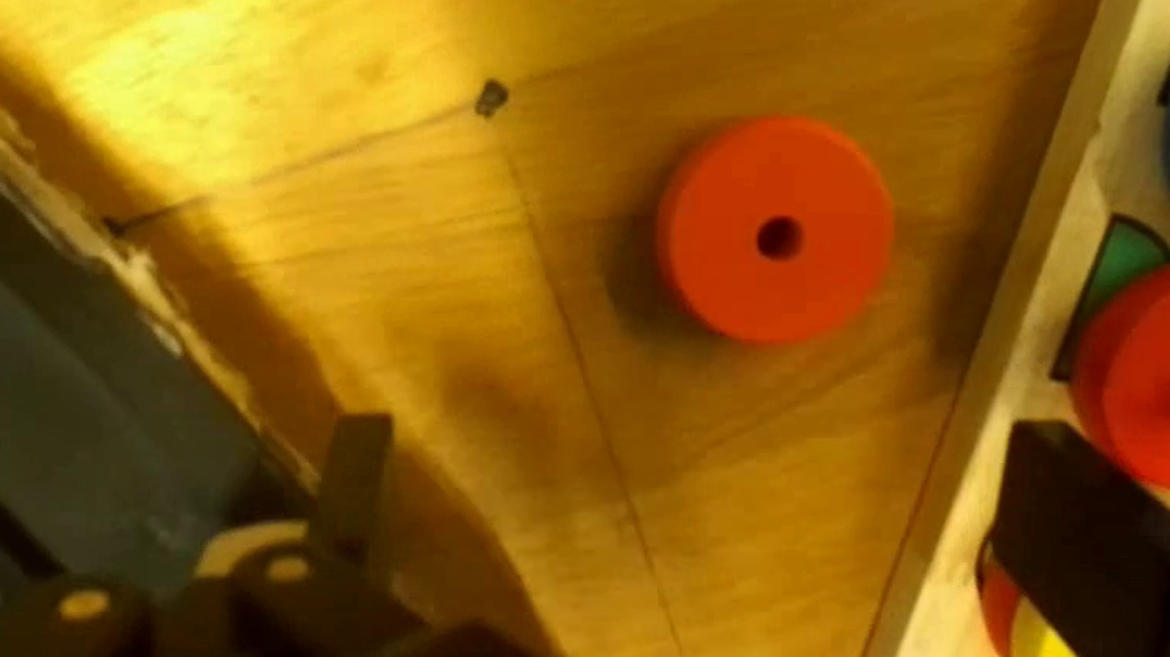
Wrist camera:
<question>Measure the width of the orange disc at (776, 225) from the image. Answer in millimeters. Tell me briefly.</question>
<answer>Somewhere near 36 millimetres.</answer>
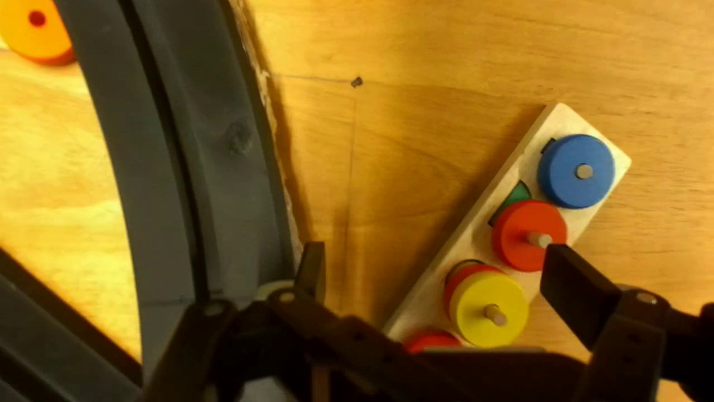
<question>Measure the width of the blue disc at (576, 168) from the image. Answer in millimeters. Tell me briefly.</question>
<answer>Somewhere near 38 millimetres.</answer>
